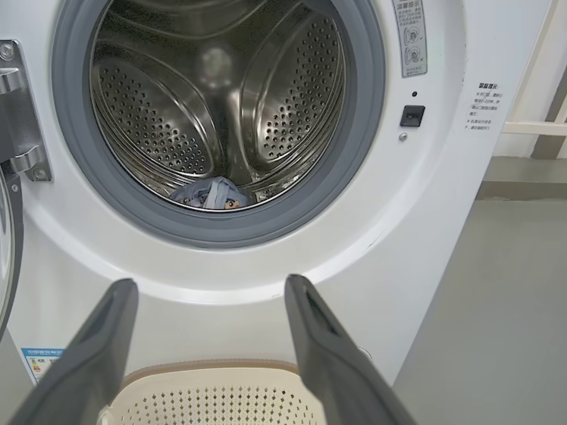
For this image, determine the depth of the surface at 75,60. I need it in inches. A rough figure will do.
12 in

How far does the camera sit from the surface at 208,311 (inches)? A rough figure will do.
18 in

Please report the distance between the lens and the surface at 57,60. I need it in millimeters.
305 mm

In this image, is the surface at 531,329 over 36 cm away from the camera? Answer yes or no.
Yes

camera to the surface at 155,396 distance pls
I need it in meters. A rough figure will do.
0.46 m

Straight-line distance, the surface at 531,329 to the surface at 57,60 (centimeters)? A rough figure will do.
90 cm

